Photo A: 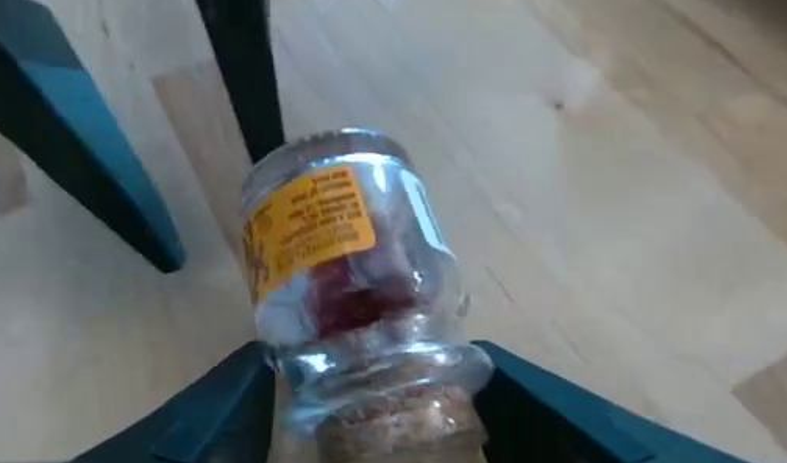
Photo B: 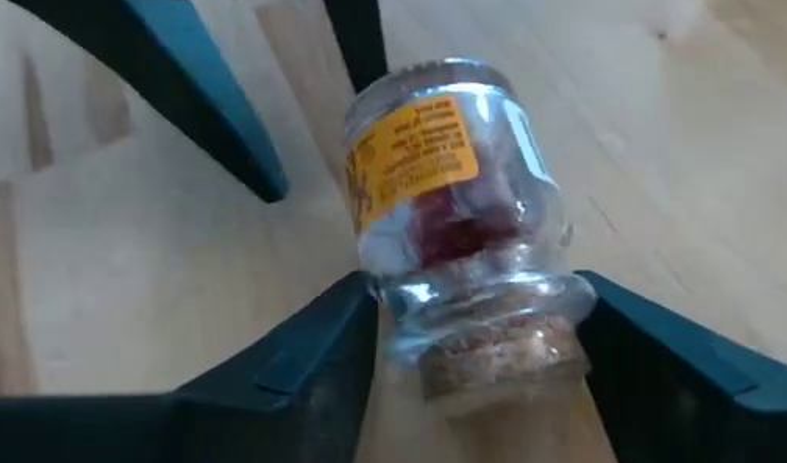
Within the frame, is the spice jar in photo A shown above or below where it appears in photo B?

Below

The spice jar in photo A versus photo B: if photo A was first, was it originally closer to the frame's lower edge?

Yes

